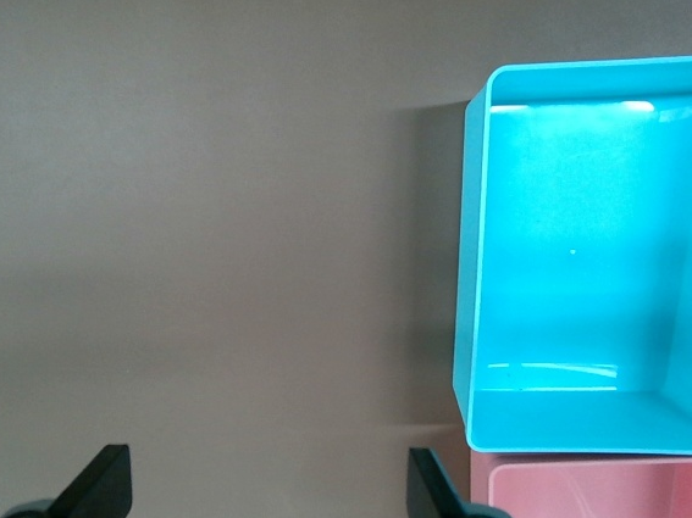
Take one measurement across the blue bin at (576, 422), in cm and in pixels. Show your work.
Physical size ≈ 31.6 cm
Edge pixels: (572, 62), (572, 452)
Apparent size = 452 - 62 = 390 px
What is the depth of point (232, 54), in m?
0.439
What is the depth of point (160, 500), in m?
0.569
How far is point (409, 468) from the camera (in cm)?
14.2
